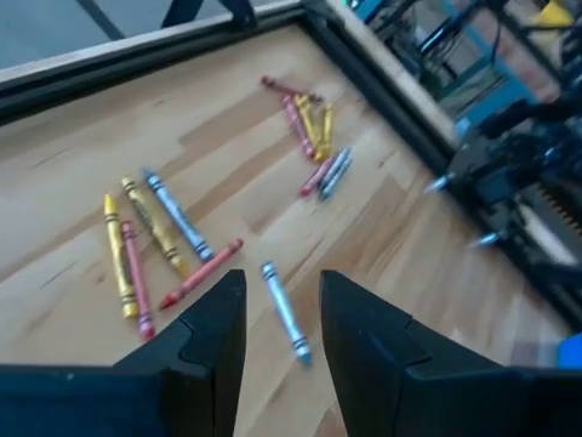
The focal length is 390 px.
Operator: From the camera's view, does the yellow crayon at (109, 205) add to the count of things on the gripper's left side?
1. yes
2. no
Robot: 1.
Operator: Scanning upward from the bottom edge of the image, which of the yellow crayon at (109, 205) or the pink-red crayon at (193, 281) do you hit last?
1. the yellow crayon
2. the pink-red crayon
Robot: 1.
